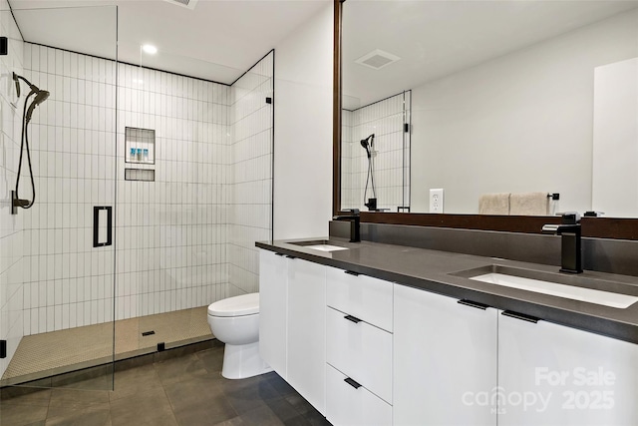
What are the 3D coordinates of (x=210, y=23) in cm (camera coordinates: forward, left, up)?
(260, 82, 143)

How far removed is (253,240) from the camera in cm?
304

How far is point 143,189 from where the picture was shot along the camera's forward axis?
2725 mm

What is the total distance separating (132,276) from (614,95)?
3234 millimetres

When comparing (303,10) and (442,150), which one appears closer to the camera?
(442,150)

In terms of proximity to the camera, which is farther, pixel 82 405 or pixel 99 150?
pixel 99 150

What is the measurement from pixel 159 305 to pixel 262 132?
66.9 inches

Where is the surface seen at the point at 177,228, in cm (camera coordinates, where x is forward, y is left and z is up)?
(281, 115, -13)

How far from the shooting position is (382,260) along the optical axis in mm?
1343

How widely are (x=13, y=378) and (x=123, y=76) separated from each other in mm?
2283

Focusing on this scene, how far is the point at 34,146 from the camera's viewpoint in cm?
202

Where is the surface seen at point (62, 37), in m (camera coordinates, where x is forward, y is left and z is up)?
(2.31, 1.72, 1.18)

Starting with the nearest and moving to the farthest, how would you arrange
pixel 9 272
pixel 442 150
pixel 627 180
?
1. pixel 627 180
2. pixel 442 150
3. pixel 9 272

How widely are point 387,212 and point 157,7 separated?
2.12m

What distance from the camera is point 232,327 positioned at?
2.17 meters

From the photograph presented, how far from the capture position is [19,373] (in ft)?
6.85

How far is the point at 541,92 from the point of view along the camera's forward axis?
4.29 ft

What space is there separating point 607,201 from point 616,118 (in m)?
0.27

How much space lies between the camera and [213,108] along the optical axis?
9.86 feet

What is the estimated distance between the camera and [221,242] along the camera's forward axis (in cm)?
301

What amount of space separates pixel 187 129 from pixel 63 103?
0.89 metres

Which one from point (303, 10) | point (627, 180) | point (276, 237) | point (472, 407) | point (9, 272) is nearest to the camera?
point (472, 407)
